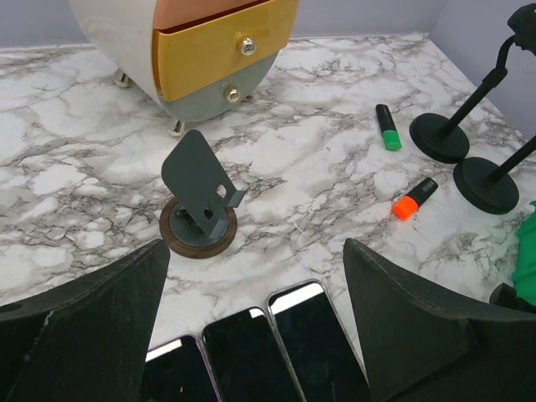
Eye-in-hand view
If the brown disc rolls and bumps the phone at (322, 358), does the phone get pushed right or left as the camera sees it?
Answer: right
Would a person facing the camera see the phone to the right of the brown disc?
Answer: no
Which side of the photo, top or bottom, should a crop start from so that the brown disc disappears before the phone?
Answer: top
